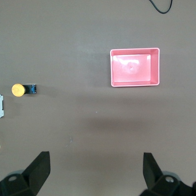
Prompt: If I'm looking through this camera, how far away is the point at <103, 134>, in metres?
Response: 0.575 metres

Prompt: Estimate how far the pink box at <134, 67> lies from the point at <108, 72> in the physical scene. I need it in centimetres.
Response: 8.9 centimetres

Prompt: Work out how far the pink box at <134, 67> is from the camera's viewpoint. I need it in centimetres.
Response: 53.1 centimetres

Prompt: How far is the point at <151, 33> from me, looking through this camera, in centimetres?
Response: 51.2 centimetres

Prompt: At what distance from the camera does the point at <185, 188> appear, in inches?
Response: 3.9 inches

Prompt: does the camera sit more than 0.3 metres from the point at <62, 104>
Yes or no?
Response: yes

